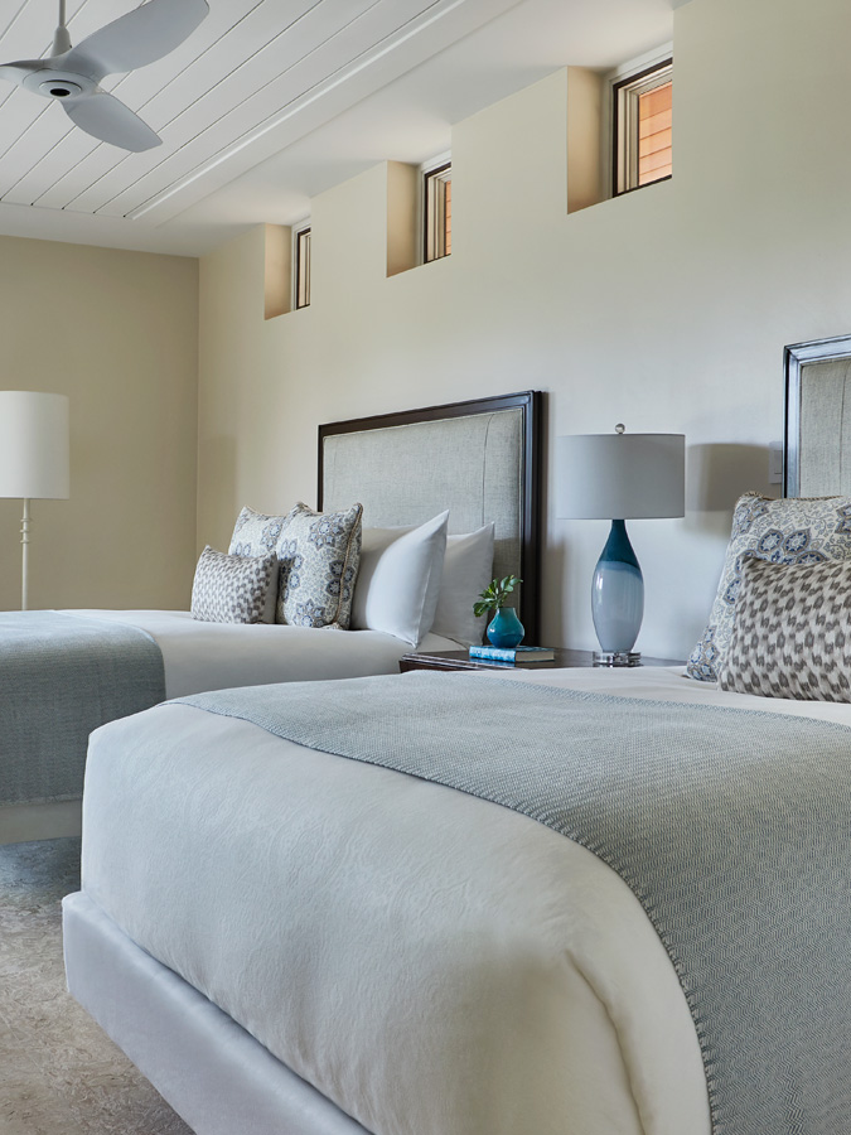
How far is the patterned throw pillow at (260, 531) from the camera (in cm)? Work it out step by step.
Opposite edges: (227, 552), (293, 510)
Actual size ~ 29.9 cm
Size in the image = sqrt((293 - 227)**2 + (552 - 510)**2) = 78 px
Focal length ~ 1160 px
Distance = focal length * actual size / size in the image = 1160 * 29.9 / 78 = 444.7 cm
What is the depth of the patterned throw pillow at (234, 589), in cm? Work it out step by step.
Opposite edges: (193, 583), (278, 583)
Actual size ~ 29.9 cm
Size in the image = 278 - 193 = 85 px
Distance = focal length * actual size / size in the image = 1160 * 29.9 / 85 = 408.0 cm
